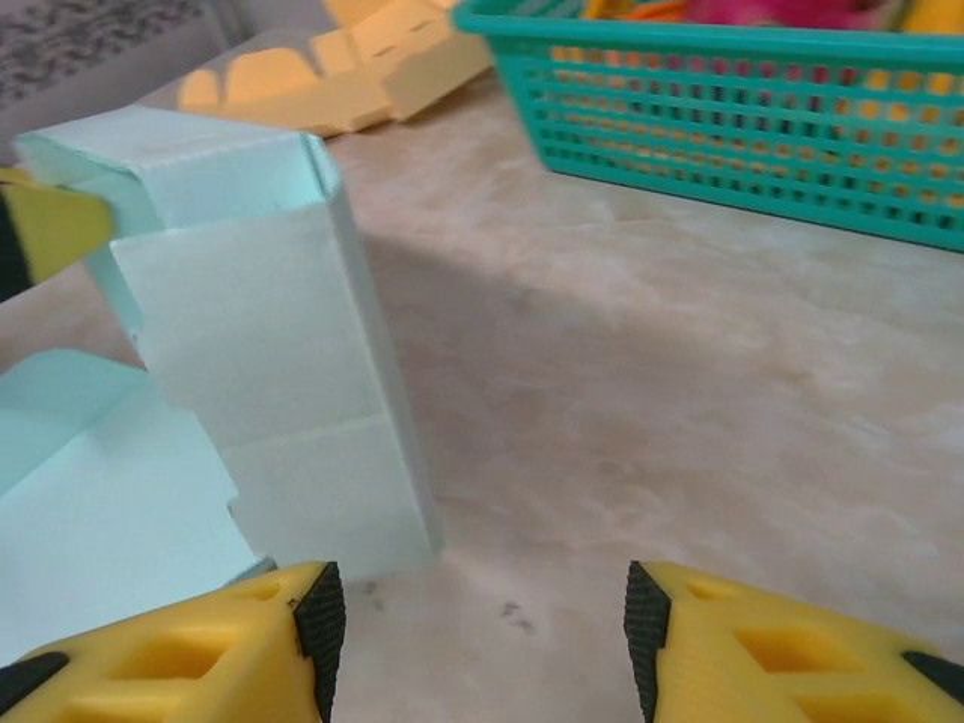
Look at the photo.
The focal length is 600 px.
To slide the green basket at pixel [821, 127] away from the centre of the photo, which side of it should you push on, right or left?
a) left
b) right
Answer: a
The green basket at pixel [821, 127] lands on which side, right or left, if the image is flipped top-to-bottom?
a) left
b) right
Answer: b
